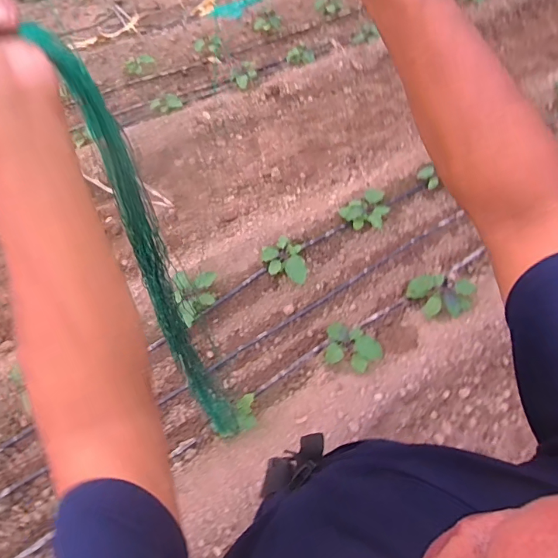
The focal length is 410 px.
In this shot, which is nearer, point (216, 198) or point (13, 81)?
point (13, 81)

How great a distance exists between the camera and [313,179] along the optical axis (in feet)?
7.560

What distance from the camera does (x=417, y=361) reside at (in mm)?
1630

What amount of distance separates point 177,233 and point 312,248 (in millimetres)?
711

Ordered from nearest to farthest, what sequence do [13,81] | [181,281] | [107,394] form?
[13,81] < [107,394] < [181,281]

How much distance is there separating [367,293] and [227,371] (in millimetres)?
745

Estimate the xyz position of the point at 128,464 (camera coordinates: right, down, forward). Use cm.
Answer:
(-11.3, 13.9, 30.7)

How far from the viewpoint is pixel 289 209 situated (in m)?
2.123

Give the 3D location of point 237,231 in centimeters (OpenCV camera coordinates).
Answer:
(-20.5, -23.7, 203.7)

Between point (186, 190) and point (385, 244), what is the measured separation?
1.137 metres

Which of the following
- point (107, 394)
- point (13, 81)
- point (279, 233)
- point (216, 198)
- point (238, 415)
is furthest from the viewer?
point (216, 198)

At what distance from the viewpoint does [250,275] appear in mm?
1953

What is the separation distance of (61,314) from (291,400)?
1424mm

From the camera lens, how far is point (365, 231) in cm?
212.8

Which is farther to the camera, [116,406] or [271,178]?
[271,178]

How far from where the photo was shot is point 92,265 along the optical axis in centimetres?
31.4

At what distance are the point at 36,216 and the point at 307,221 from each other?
1819 millimetres

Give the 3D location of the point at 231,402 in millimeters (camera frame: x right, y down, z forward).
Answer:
(-184, 481, 1598)

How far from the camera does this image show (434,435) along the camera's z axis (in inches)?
61.58

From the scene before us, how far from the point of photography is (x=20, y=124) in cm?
26.3

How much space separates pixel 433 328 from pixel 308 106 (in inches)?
68.31

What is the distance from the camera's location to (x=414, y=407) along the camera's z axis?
1.628 m

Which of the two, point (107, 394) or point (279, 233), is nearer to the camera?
point (107, 394)
